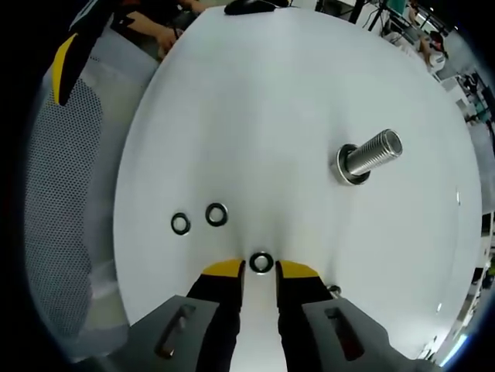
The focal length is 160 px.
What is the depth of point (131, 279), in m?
0.119
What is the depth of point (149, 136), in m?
0.142
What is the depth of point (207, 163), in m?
0.135
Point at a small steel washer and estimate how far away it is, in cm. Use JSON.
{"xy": [215, 205], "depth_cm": 12.9}
